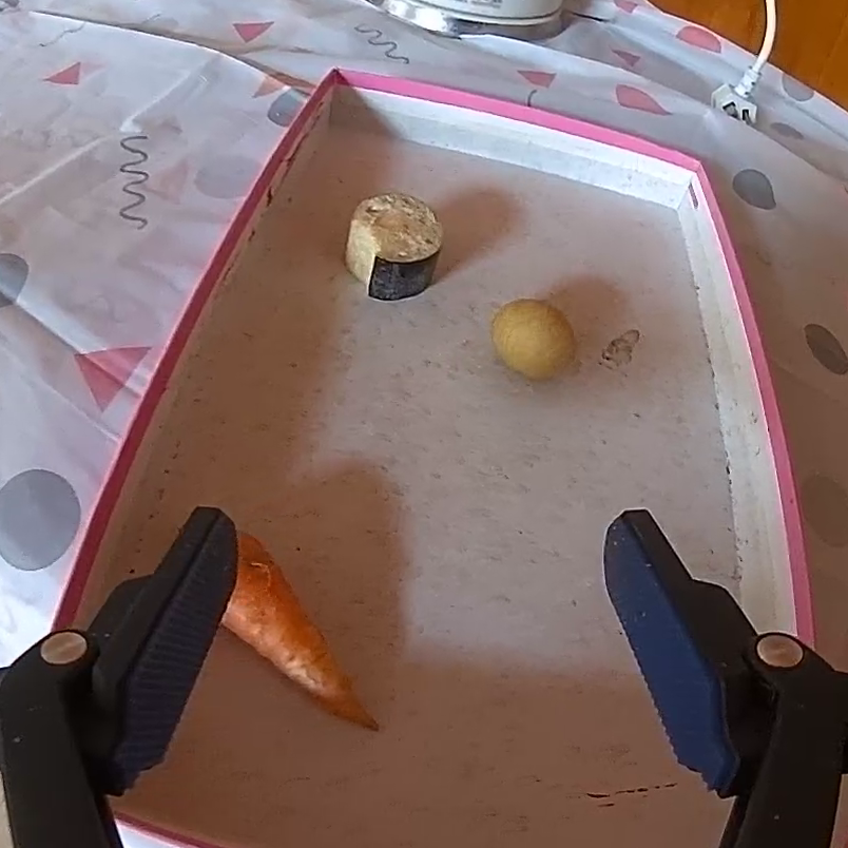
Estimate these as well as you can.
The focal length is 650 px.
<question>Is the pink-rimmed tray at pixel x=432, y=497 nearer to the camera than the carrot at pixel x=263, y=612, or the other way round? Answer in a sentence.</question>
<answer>From the camera's viewpoint, the closer of the carrot at pixel x=263, y=612 and the pink-rimmed tray at pixel x=432, y=497 is the carrot.</answer>
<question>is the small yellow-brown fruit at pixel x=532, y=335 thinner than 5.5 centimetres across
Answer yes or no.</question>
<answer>yes</answer>
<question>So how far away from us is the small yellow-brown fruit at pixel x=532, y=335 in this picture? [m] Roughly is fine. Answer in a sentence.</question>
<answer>The small yellow-brown fruit at pixel x=532, y=335 sits 0.20 metres from the camera.</answer>
